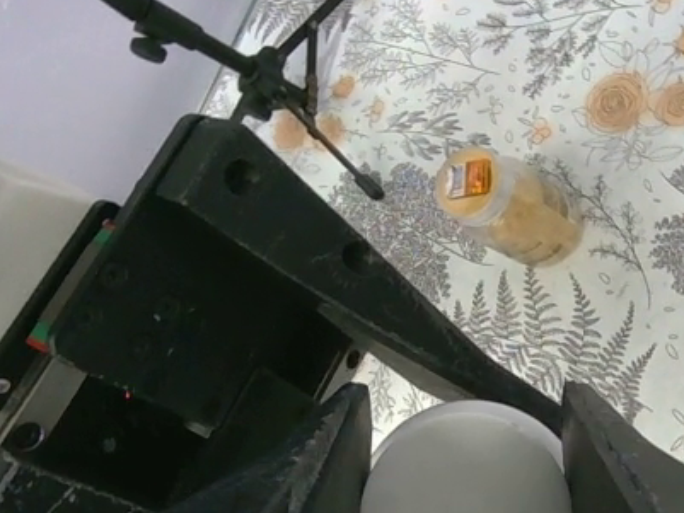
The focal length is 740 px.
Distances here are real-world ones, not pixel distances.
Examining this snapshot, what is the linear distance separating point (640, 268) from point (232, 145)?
307mm

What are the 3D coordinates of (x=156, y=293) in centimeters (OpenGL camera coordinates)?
(-4.0, -0.9, -17.1)

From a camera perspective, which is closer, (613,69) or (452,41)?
(613,69)

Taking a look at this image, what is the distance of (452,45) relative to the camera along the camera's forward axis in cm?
53.5

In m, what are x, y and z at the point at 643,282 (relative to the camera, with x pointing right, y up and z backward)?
(0.171, -0.014, -0.398)

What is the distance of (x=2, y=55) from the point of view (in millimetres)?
688

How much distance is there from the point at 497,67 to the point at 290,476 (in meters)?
0.453

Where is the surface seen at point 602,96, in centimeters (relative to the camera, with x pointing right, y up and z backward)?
(16.2, 10.0, -44.4)

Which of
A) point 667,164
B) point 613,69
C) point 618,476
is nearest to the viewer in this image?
point 618,476

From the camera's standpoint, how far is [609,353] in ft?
1.317

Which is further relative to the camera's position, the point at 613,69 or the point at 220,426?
the point at 613,69

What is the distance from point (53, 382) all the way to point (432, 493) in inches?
3.40

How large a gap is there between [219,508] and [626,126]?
40.3 cm

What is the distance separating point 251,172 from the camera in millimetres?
167

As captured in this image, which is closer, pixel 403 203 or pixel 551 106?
pixel 551 106

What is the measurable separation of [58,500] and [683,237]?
1.139 ft

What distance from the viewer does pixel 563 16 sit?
478 mm

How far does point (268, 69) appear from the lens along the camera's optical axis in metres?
0.565

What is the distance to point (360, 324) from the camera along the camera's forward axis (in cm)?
17.6

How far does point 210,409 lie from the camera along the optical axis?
0.184m

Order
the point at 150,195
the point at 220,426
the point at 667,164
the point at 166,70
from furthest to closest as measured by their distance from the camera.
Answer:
1. the point at 166,70
2. the point at 667,164
3. the point at 220,426
4. the point at 150,195

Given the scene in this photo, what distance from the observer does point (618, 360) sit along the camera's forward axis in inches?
15.63

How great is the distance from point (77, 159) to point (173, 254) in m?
0.632
